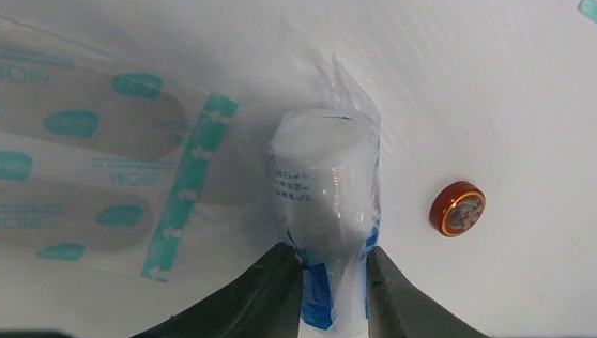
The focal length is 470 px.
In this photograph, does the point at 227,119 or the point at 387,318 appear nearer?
the point at 387,318

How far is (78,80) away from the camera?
0.396 ft

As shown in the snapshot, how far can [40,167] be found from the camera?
0.13 m

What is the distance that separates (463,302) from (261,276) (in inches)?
7.12

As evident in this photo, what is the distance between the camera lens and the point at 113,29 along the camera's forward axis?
0.12m

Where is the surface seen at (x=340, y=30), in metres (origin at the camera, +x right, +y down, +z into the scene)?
(0.013, -0.042, 0.142)

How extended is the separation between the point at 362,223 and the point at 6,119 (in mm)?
95

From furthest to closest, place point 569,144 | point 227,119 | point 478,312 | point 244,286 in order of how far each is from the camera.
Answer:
point 478,312, point 569,144, point 227,119, point 244,286

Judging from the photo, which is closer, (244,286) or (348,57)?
(244,286)

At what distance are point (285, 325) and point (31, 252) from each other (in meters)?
0.08

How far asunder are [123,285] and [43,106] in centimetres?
6.3

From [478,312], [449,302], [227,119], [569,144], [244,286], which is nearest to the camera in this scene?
[244,286]

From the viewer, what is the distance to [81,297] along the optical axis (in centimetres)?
15.0

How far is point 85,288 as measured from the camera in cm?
14.9

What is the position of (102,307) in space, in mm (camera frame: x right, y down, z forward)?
(-63, 45, 155)

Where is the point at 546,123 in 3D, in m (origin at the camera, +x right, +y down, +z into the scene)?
(0.114, -0.021, 0.205)

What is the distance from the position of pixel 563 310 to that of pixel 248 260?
27.2 cm

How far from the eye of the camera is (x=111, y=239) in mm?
144

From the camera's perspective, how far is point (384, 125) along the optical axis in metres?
0.17

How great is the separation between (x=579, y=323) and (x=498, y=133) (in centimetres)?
25.5

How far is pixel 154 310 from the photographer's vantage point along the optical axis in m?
0.16

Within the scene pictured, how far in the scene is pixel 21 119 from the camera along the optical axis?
0.393 feet

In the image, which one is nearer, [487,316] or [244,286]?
[244,286]
